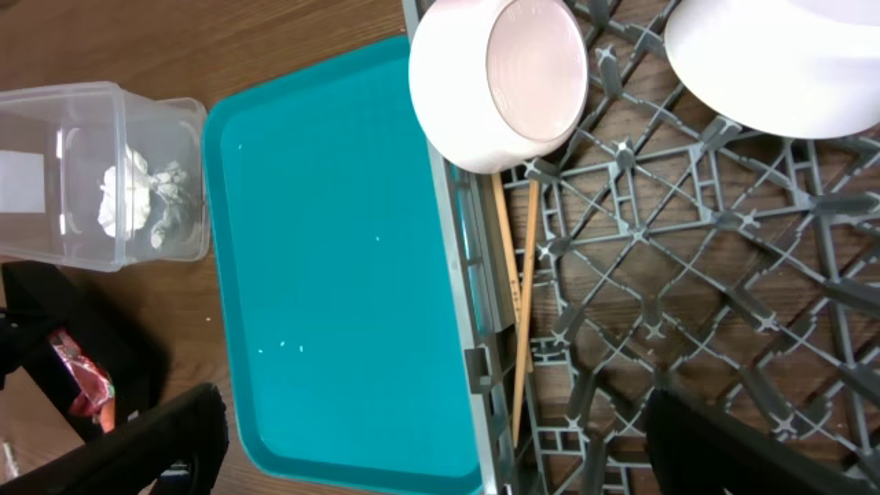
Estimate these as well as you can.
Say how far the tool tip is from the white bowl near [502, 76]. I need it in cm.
19.7 centimeters
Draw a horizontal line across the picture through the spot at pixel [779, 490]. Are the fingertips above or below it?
above
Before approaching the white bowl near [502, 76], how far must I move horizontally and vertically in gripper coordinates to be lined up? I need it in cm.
3.5 centimeters right, 5.4 centimeters up
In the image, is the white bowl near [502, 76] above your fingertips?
yes
